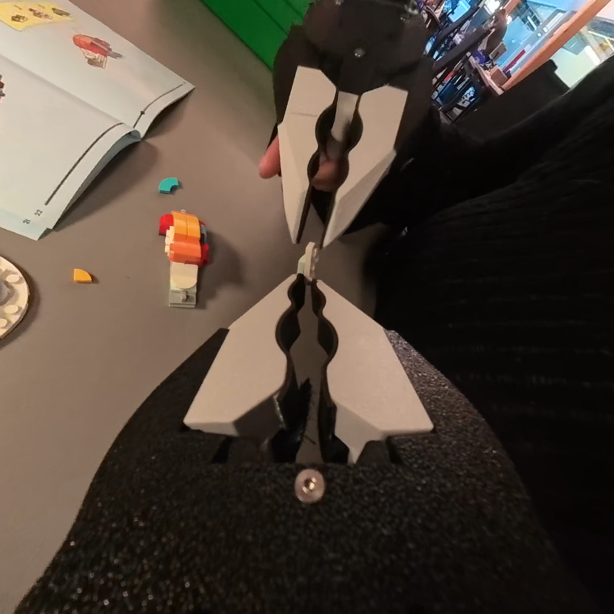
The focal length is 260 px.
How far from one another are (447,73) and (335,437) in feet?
18.331

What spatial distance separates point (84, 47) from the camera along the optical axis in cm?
22.2

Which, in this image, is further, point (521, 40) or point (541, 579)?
point (521, 40)

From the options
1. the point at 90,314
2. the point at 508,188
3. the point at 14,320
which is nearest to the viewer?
the point at 14,320

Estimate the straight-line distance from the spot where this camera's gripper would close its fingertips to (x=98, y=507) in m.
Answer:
0.123

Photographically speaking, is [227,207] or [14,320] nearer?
[14,320]

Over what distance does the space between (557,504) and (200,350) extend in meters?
0.188

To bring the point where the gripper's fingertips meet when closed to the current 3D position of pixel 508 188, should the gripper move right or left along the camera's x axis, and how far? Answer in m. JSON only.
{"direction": "right", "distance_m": 0.171}

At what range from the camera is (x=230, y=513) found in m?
0.046

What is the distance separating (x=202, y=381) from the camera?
0.075 metres

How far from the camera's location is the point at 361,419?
0.216 ft

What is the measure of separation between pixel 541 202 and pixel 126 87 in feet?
1.152

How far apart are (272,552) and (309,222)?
0.281 m

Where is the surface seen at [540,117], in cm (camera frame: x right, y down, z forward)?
(23.7, -19.2, 26.1)

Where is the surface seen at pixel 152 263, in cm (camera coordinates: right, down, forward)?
(-11.0, -3.1, 18.3)

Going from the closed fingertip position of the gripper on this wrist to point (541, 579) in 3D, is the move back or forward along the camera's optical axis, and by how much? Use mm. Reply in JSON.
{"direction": "back", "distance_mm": 111}

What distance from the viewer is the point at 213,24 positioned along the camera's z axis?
36.8cm

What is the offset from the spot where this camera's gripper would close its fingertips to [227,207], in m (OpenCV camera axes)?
(-0.074, -0.077, 0.087)

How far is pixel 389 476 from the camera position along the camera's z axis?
0.051 metres

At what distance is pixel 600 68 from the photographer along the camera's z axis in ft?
0.748

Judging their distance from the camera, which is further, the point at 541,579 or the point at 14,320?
the point at 14,320

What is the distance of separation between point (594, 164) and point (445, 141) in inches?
5.72

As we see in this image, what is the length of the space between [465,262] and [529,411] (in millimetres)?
113

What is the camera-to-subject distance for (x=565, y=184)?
181 mm

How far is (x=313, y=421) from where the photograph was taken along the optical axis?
19.4 centimetres

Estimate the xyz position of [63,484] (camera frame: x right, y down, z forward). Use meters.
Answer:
(-0.113, 0.082, 0.119)

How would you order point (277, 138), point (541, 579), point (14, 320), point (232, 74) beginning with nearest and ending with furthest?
point (541, 579), point (14, 320), point (277, 138), point (232, 74)
